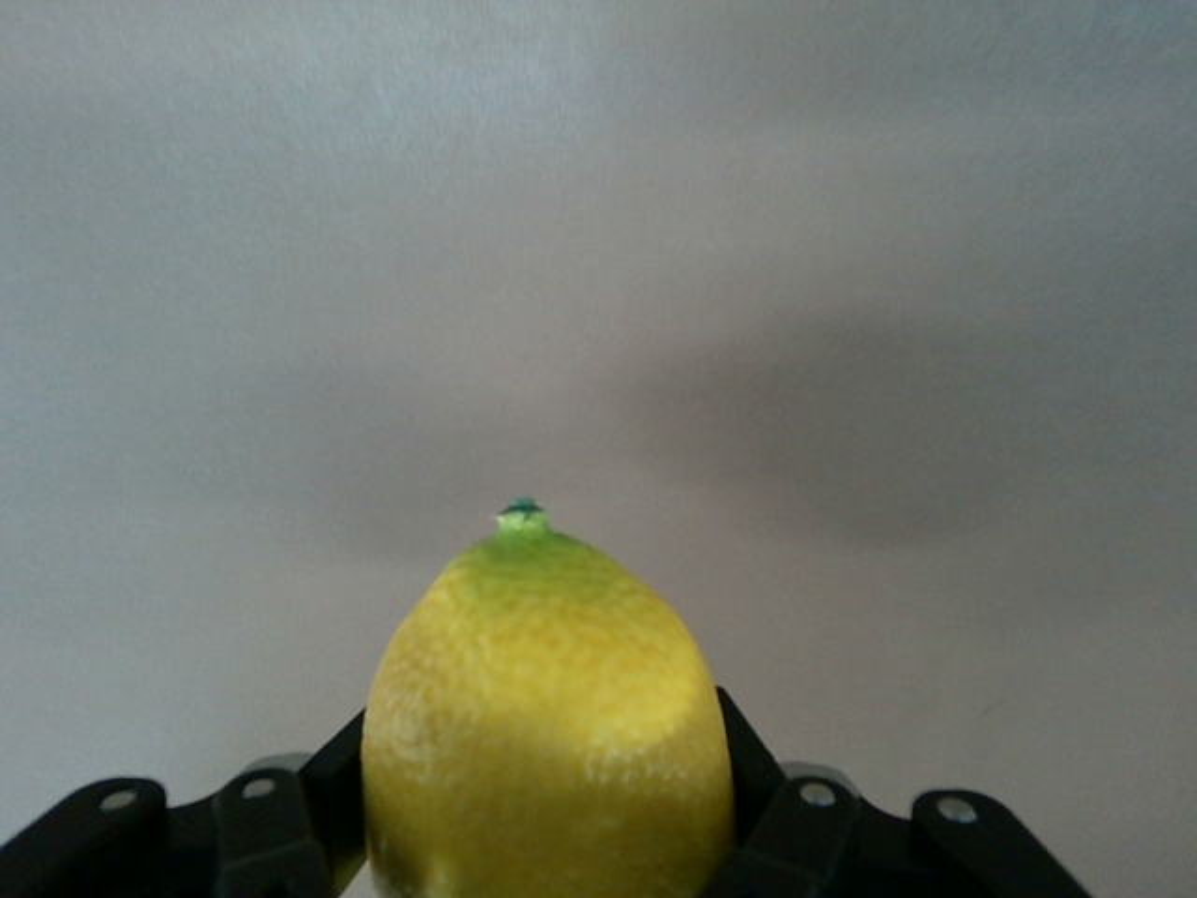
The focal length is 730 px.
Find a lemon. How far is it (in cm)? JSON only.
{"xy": [547, 747], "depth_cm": 10.0}
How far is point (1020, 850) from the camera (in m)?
0.098
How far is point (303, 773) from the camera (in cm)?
11.3
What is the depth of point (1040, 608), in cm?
27.9
